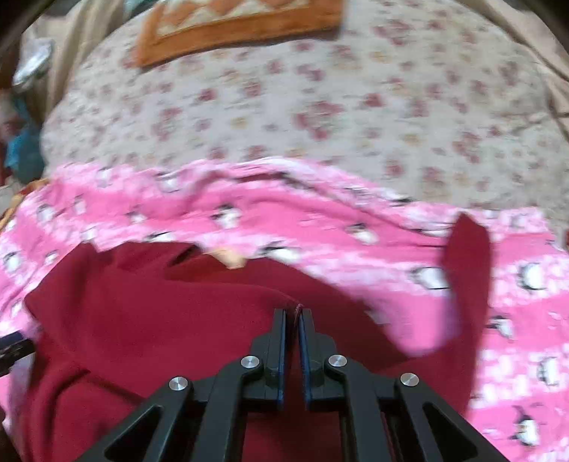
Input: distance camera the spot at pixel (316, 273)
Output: That's 9.8 inches.
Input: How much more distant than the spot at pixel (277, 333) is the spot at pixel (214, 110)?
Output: I'd say 9.0 inches.
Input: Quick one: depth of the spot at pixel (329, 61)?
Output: Maybe 10.7 inches.
